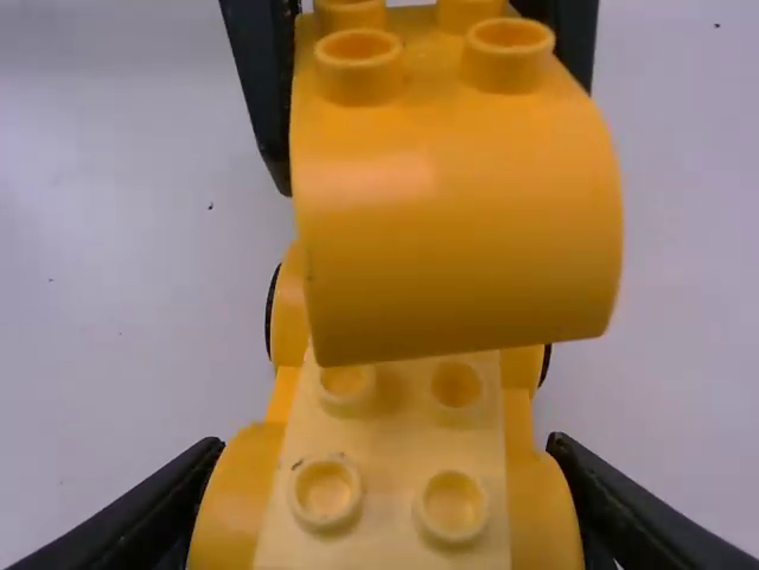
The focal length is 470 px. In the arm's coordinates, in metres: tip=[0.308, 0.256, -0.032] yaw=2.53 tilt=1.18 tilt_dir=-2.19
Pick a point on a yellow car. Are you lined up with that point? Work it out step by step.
Yellow car: pixel (397, 476)
Where the gripper would land if lowered straight down: (384, 461)
Offset right in the image ≈ 0.001 m
Offset up in the image ≈ -0.016 m
Image right, in the arm's axes = (cos(yaw), sin(yaw)) = (cos(2.53), sin(2.53)) = (-0.819, 0.574)
Image up, in the arm's axes = (-sin(yaw), cos(yaw)) = (-0.574, -0.819)
Move = offset right × image right + offset up × image up = 0.001 × (-0.819, 0.574) + (-0.016) × (-0.574, -0.819) = (0.008, 0.014) m
Goal = tip + move = (0.308, 0.256) + (0.008, 0.014) = (0.316, 0.270) m
Distance to move = √(0.008² + 0.014²) = 0.016 m
Lined up (within 0.02 m)? 0.016 < 0.02, so yes
